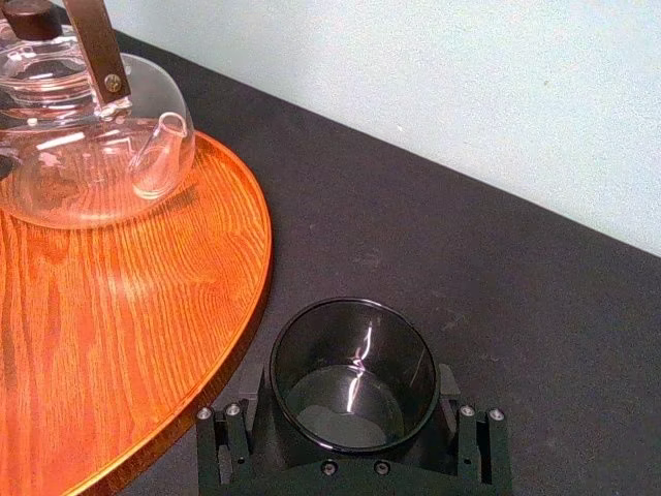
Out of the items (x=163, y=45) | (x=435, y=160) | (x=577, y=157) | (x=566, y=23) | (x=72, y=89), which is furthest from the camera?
(x=163, y=45)

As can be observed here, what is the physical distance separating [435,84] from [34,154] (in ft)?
0.931

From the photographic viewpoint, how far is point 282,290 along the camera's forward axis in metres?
0.252

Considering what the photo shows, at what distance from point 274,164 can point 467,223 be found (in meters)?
0.166

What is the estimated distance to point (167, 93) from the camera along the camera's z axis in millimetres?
271

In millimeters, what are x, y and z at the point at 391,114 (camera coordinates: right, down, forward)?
(53, -127, 369)

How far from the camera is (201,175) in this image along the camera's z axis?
1.058 feet

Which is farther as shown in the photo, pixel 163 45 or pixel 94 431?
pixel 163 45

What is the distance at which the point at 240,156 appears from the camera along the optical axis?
1.163 ft

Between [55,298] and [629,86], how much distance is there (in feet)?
1.217

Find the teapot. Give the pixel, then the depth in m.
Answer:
[84, 155], 0.238 m

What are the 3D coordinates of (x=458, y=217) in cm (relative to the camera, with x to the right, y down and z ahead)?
(9.5, -2.8, 30.8)

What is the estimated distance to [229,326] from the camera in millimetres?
227

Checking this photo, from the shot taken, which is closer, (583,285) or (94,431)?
(94,431)

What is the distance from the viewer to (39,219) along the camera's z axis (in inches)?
10.12

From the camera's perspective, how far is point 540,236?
0.298 meters

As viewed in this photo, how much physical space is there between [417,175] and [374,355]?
199 millimetres

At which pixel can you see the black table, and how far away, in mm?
(537, 311), 249 mm

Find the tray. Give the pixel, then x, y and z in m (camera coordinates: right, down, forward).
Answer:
[125, 331], at (-0.114, 0.042, 0.222)

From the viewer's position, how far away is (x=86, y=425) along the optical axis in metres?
0.186

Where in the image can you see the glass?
(353, 375)
